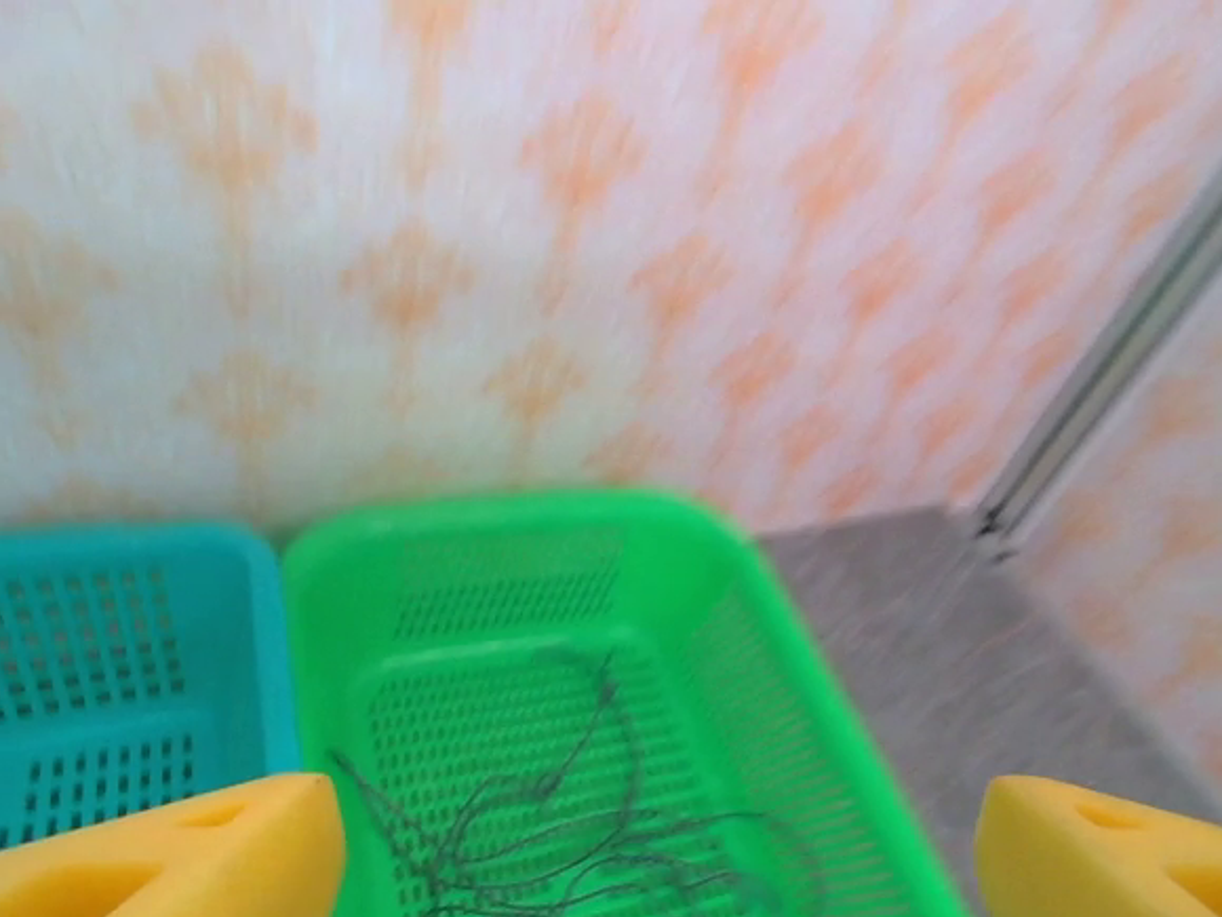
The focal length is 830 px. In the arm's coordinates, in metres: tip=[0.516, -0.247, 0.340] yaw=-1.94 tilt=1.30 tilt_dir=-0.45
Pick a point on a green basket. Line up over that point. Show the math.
Green basket: pixel (443, 620)
Going straight down, the gripper lands: below the picture
Offset right in the picture: about -0.042 m
Offset up in the picture: about 0.264 m
Picture right, in the arm's axes = (cos(yaw), sin(yaw)) = (cos(-1.94), sin(-1.94)) = (-0.361, -0.933)
Picture up, in the arm's axes = (-sin(yaw), cos(yaw)) = (0.933, -0.361)
Move = offset right * picture right + offset up * picture up = -0.042 * (-0.361, -0.933) + 0.264 * (0.933, -0.361) = (0.261, -0.056) m
New position = tip + move = (0.516, -0.247) + (0.261, -0.056) = (0.777, -0.303) m
Distance to move = sqrt(0.261^2 + (-0.056)^2) = 0.267 m
Lined up before the move (within 0.02 m)? 0.267 >= 0.02, so no
